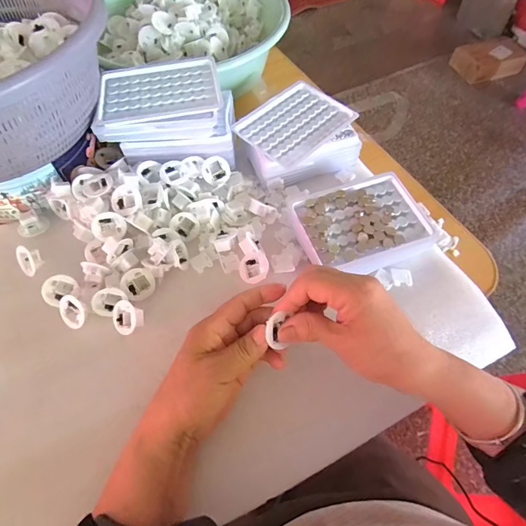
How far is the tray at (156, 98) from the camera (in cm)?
39.4
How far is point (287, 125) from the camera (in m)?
0.43
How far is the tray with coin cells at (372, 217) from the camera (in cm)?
37.6
